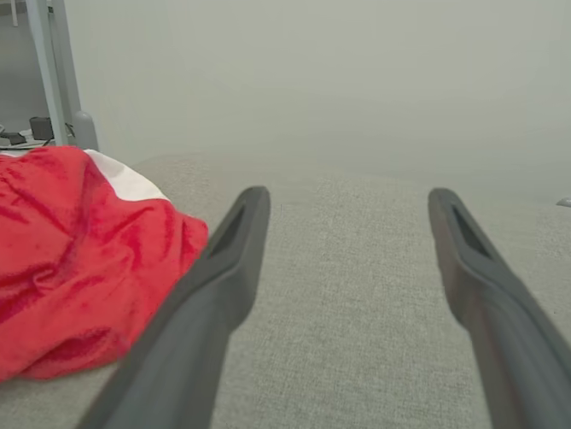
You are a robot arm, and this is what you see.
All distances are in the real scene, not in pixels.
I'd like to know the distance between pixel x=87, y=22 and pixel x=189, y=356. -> A string stretched from pixel x=87, y=22 to pixel x=189, y=356 would measure 930 mm.
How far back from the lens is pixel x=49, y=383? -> Measured from the camera, pixel x=49, y=383 is 251 mm away.
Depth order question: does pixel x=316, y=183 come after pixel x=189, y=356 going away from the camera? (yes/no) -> yes
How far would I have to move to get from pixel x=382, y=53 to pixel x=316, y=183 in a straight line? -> The 3D distance between pixel x=382, y=53 and pixel x=316, y=183 comes to 344 mm.
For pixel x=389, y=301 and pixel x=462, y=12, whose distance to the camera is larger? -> Comparing how far pixel x=389, y=301 and pixel x=462, y=12 are from the camera, the farther is pixel x=462, y=12.
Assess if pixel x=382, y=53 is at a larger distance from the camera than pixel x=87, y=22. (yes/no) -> no
